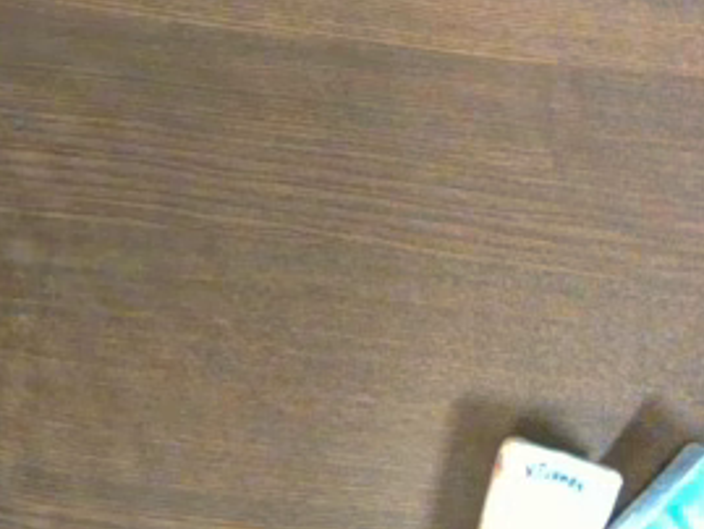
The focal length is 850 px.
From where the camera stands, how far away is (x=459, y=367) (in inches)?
17.11

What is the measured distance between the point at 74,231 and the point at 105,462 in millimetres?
117

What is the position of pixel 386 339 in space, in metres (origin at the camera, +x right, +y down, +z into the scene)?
(0.015, 0.037, 0.432)

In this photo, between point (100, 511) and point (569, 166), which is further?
point (569, 166)

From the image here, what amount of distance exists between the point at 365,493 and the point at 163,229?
0.166 metres

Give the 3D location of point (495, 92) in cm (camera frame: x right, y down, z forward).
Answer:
(7.1, -8.7, 45.1)

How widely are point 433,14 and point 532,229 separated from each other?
0.121m

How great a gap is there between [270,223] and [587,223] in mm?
159

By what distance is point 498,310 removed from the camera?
0.440 m

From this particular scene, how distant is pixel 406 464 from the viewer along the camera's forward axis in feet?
1.399

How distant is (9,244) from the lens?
1.357 feet

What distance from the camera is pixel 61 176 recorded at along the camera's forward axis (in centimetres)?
42.1

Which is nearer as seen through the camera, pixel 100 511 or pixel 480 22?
pixel 100 511

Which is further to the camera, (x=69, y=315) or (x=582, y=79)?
(x=582, y=79)

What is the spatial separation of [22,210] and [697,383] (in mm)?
349

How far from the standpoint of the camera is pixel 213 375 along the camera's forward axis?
0.420 meters

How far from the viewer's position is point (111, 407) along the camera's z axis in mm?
412

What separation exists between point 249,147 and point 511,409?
0.607ft

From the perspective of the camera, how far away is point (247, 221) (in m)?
0.429

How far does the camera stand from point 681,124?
1.510 ft

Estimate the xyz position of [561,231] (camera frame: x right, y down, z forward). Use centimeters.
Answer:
(10.3, -1.6, 44.8)
